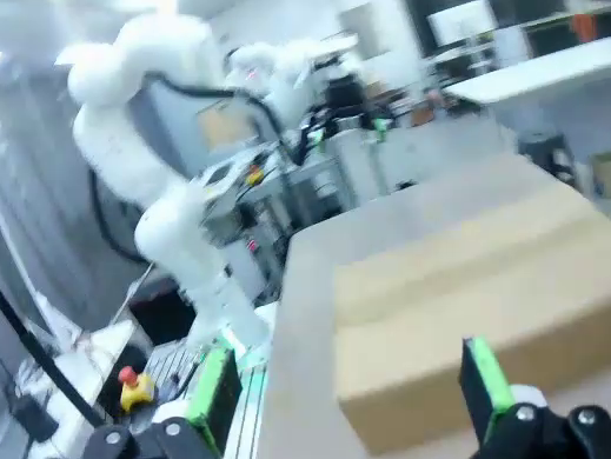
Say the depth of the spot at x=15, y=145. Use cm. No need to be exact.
Roughly 311 centimetres
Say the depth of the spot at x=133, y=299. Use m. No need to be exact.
Roughly 2.22 metres
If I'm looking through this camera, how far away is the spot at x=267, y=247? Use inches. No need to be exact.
Roughly 98 inches
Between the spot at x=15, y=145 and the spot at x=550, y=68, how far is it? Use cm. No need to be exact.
Roughly 395 centimetres
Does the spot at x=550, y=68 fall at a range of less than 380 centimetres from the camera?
Yes
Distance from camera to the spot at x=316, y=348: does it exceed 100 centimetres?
No
